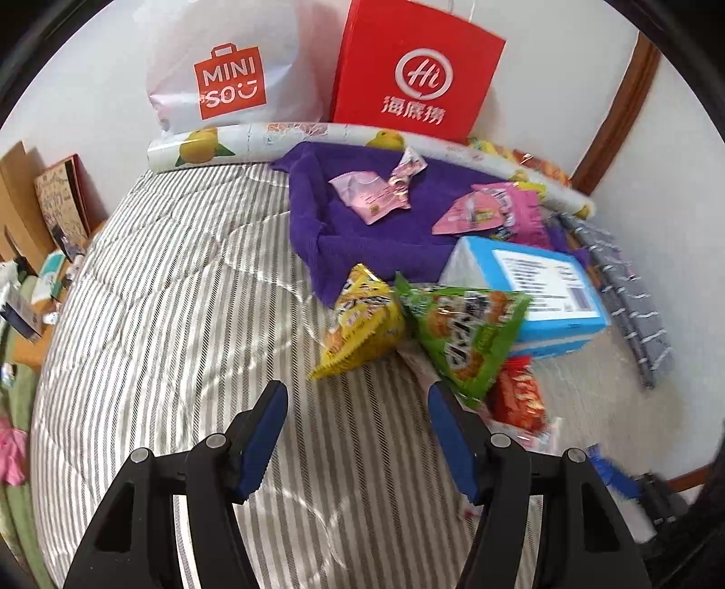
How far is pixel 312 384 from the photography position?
17.0 cm

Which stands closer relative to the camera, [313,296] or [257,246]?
[313,296]

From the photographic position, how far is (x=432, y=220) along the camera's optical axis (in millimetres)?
294

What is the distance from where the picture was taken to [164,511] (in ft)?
0.166

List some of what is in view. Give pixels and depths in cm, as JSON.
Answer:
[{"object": "striped quilt", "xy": [181, 272], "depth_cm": 20.1}]

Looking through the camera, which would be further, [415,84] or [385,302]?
[415,84]

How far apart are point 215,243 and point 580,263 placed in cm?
41.7

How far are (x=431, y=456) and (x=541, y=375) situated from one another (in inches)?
5.14

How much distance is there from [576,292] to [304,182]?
10.36 inches

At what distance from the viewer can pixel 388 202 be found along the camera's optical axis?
0.884 ft

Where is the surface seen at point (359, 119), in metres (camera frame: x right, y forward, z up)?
(0.003, 0.339, 0.289)

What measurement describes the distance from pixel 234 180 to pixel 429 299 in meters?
0.281

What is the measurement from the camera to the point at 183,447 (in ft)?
0.420

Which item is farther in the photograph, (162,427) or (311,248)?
(311,248)

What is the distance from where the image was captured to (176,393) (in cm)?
14.6

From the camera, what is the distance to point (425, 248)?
8.27 inches

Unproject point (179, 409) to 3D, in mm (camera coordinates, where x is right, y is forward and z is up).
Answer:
(-111, 141, -59)

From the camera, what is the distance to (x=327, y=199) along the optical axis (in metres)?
0.272
